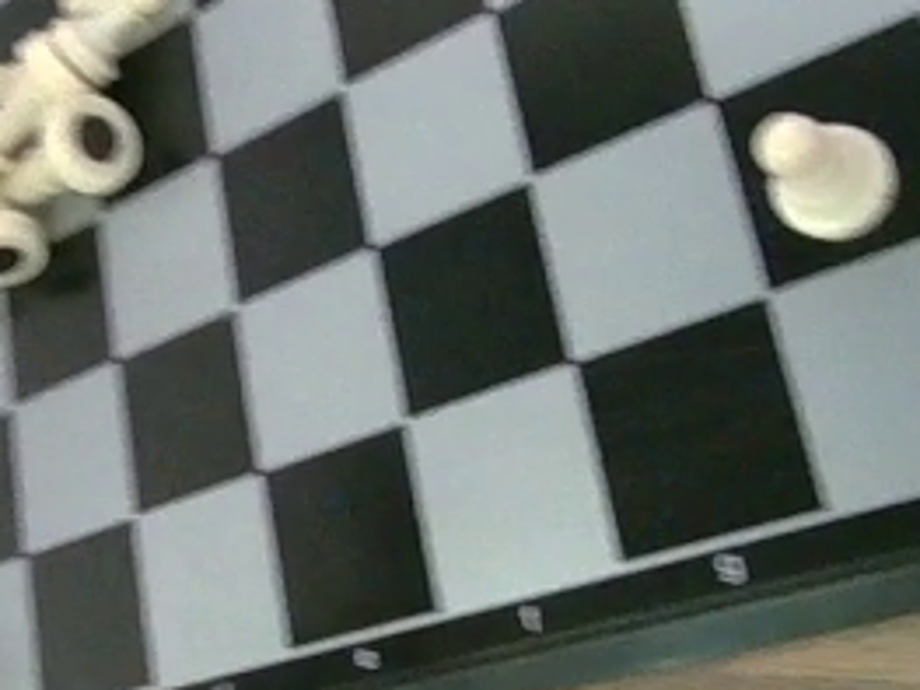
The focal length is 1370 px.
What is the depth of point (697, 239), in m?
0.203
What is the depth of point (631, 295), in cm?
20.8
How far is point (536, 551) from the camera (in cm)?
20.9
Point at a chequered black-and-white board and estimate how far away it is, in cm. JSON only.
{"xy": [446, 383], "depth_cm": 22.4}
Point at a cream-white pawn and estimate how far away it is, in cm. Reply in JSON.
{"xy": [834, 180], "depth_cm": 18.2}
